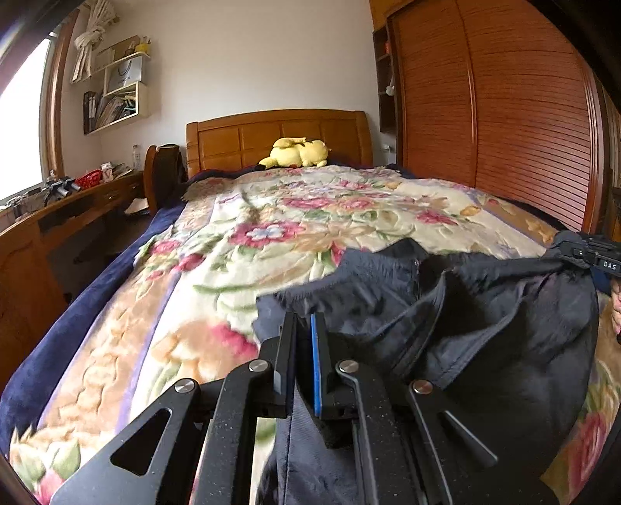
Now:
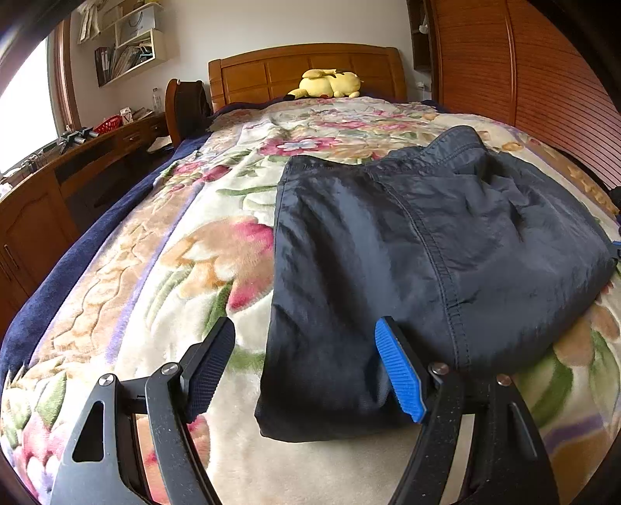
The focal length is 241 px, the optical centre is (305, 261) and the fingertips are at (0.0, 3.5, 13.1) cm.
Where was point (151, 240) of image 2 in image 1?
[139, 331]
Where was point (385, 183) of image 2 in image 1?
[340, 294]
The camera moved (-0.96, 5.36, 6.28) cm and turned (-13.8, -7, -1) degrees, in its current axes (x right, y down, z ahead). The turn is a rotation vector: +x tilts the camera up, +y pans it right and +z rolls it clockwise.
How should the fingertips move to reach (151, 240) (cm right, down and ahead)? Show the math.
In image 1: (139, 331)
Lens distortion: too large to triangulate
Depth by eye ≈ 27.7 cm
Right of the camera ≈ -20.7 cm
Down from the camera ≈ -2.9 cm
Offset = (right, down, depth) - fingertips = (-20.7, -2.9, 27.7) - (0.0, 3.5, 13.1) = (-20.7, -6.4, 14.6) cm
Between the fingers? no
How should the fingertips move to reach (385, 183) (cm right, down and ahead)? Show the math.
In image 1: (340, 294)
Lens distortion: too large to triangulate
Depth by eye ≈ 20.9 cm
Right of the camera ≈ 7.6 cm
Down from the camera ≈ -7.3 cm
Offset = (right, down, depth) - fingertips = (7.6, -7.3, 20.9) - (0.0, 3.5, 13.1) = (7.6, -10.8, 7.8) cm
Between the fingers? no
